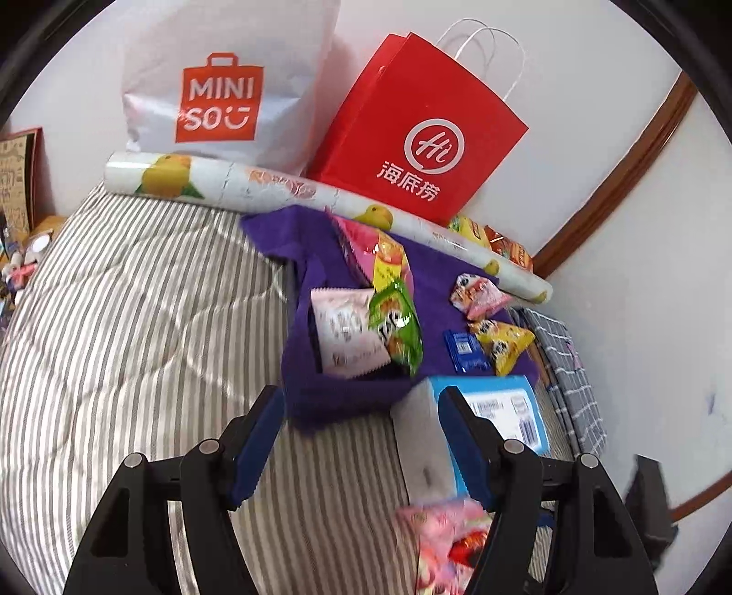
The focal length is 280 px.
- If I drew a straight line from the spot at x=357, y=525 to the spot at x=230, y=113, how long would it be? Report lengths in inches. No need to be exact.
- I'd say 15 inches.
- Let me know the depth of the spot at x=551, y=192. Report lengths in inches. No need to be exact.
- I'd say 21 inches.
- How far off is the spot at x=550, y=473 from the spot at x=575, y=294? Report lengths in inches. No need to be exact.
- Estimated: 32 inches.
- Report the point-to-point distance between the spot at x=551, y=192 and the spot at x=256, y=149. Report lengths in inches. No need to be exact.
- Estimated: 27 inches.
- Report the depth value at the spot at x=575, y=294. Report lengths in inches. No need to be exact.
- Around 25 inches.
